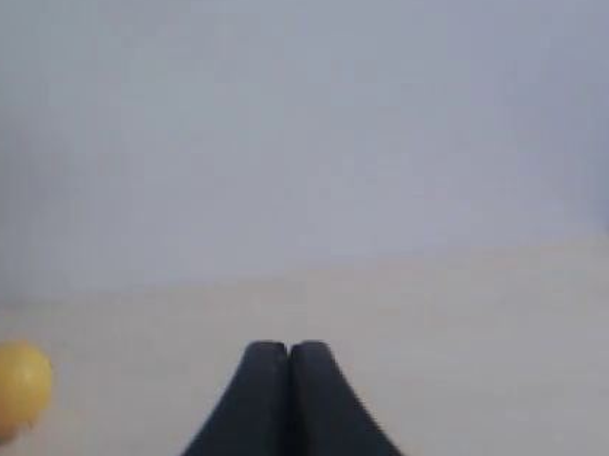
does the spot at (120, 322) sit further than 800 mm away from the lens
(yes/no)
No.
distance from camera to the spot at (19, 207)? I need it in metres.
0.658 m.
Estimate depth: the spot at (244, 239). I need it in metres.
0.703 m.
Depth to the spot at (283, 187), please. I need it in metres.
0.688 m.
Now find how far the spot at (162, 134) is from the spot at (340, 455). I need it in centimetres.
59.5 cm.
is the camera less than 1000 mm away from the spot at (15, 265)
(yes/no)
Yes.
